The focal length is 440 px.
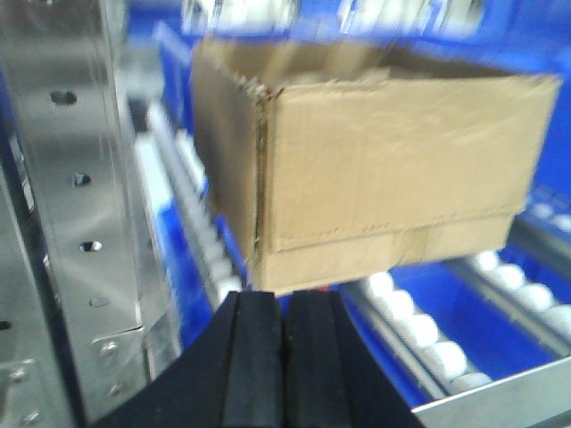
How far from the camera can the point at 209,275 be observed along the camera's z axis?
1.504 feet

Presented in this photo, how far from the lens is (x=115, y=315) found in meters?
0.315

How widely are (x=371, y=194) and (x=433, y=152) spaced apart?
2.52 inches

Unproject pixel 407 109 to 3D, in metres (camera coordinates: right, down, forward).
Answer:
(0.106, -0.069, 0.354)

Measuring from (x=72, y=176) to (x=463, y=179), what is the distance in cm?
32.7

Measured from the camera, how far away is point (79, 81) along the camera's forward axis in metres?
0.235

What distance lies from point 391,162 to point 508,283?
0.690 feet

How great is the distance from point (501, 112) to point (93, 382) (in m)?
0.409

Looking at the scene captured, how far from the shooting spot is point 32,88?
22.8 centimetres

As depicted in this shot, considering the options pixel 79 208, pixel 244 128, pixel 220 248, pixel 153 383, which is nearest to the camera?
pixel 153 383

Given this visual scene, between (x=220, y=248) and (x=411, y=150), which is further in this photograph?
(x=220, y=248)

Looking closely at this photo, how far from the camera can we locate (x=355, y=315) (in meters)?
0.406

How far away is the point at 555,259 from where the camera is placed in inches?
20.31

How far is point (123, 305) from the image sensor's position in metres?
0.314

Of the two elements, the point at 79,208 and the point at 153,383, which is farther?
the point at 79,208

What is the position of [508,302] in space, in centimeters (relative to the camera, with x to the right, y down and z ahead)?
(24.0, 11.2, 45.8)

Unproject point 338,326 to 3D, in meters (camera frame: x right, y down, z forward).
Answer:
(0.013, 0.028, 0.094)

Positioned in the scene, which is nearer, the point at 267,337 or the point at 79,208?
the point at 267,337

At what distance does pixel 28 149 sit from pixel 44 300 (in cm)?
10.5

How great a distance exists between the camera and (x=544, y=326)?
42.0cm

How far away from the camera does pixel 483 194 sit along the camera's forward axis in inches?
16.82

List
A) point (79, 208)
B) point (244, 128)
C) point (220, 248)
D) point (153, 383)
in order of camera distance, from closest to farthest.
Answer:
point (153, 383) < point (79, 208) < point (244, 128) < point (220, 248)

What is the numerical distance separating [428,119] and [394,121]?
3.1 cm
